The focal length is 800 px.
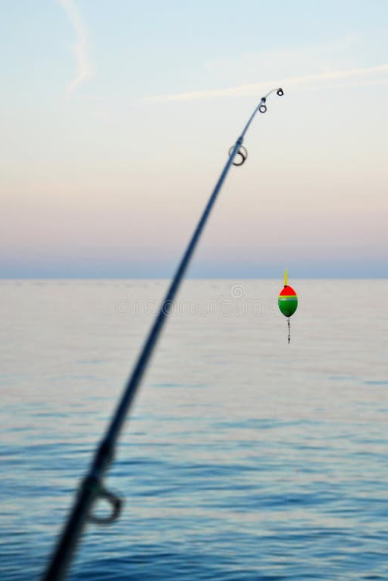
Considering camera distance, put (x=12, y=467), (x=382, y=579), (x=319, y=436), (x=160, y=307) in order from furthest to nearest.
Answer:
(x=319, y=436)
(x=12, y=467)
(x=382, y=579)
(x=160, y=307)

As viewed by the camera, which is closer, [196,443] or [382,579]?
[382,579]

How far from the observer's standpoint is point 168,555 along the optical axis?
13.2 m

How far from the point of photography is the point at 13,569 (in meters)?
12.5

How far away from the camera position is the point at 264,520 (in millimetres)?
15062

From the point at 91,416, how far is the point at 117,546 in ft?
42.6

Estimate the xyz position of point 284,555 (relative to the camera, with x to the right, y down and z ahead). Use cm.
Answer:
(151, 441, 1327)

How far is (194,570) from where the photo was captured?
12.5 m

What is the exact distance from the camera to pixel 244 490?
56.8 ft

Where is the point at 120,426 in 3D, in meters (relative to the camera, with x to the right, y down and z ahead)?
(-0.27, 0.50, 2.91)

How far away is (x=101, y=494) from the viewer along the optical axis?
265 centimetres

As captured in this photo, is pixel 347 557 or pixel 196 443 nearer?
pixel 347 557

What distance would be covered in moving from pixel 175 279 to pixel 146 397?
29.1 metres

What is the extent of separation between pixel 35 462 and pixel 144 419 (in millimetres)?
7534

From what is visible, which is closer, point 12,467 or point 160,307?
point 160,307

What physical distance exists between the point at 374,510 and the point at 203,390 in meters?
18.3

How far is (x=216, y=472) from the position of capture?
62.1 ft

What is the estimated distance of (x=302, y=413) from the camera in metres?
27.3

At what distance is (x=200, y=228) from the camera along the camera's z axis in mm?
4536

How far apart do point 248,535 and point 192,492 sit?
10.3 feet

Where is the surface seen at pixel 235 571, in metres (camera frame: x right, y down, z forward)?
(0.66, 4.40, 12.49)

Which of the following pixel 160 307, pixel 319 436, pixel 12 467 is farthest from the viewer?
pixel 319 436

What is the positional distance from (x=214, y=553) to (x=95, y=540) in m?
2.33
